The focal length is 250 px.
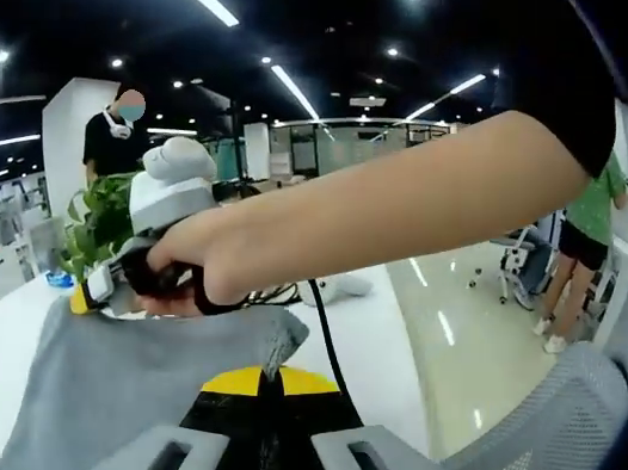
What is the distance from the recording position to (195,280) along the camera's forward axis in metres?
0.164

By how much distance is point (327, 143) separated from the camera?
19.043 feet

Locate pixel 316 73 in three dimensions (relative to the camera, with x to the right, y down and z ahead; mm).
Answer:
(148, -2942, 3943)

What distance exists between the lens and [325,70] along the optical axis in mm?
3886

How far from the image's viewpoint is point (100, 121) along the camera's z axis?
92.8 centimetres

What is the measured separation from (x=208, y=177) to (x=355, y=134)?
6.264m

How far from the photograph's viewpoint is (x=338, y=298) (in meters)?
0.462

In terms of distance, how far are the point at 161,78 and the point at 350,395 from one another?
446.5cm

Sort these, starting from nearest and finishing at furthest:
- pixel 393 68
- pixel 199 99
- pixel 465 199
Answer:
1. pixel 465 199
2. pixel 199 99
3. pixel 393 68

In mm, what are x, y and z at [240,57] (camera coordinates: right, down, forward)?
(-1012, -2759, 3084)

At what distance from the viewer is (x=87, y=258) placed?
0.376 metres

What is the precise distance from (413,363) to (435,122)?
707.2 cm

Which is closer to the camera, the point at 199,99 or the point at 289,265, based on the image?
the point at 289,265

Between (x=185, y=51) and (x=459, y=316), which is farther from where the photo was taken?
(x=185, y=51)

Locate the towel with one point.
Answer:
(110, 391)

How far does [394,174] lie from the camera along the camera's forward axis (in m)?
0.119

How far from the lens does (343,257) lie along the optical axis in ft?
0.424

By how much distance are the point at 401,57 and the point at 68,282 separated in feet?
15.958
